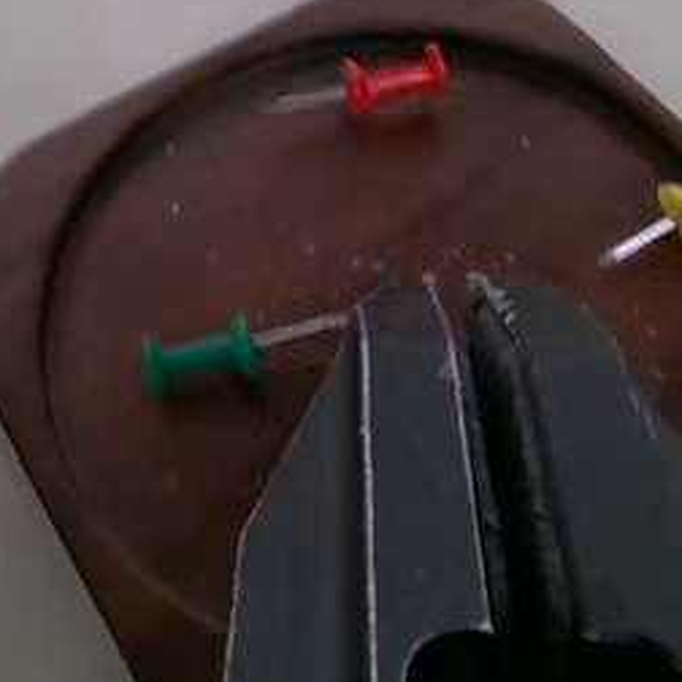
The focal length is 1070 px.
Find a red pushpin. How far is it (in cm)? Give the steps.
Location: (366, 87)
Edge pixels: (271, 106), (444, 73)
Span in pixels = sqrt((444 - 271)^2 + (106 - 73)^2) = 176 px
Physical span: about 2.5 cm
Depth = focal length * physical span / span in pixels = 1070 * 2.5 / 176 = 15.2 cm
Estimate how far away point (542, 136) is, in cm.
14.5
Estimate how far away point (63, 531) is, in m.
0.117
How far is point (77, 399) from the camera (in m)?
0.126
